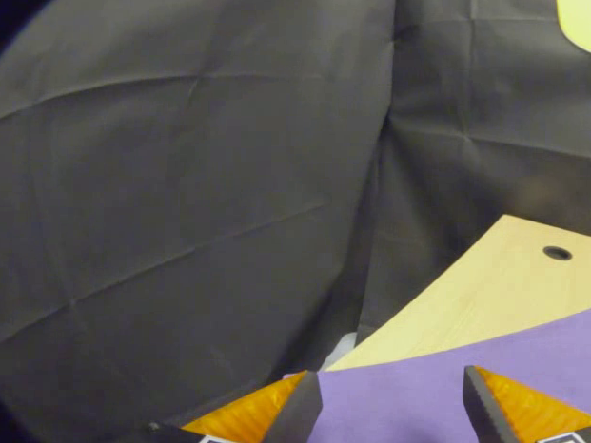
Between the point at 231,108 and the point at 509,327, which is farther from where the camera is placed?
the point at 231,108

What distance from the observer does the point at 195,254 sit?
649 mm

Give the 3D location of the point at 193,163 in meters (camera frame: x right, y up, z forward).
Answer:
(-0.222, 0.137, 0.611)

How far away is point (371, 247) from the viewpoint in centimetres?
105.8

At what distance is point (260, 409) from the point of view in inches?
4.11

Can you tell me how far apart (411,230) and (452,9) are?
0.841m

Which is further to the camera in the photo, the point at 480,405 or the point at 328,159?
the point at 328,159

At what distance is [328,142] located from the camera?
0.829 metres

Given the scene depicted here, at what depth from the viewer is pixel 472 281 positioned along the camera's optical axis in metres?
0.392

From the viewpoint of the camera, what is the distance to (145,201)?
0.558 metres

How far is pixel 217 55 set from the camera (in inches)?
22.49

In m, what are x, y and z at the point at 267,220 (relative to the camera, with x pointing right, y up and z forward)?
(-0.070, 0.004, 0.758)

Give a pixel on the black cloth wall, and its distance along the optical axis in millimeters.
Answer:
(165,173), 576 millimeters

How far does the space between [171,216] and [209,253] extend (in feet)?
0.434

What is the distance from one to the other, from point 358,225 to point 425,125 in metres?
0.425

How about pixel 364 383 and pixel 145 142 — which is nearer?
pixel 364 383

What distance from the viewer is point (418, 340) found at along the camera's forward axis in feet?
0.981

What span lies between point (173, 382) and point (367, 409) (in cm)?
61.9
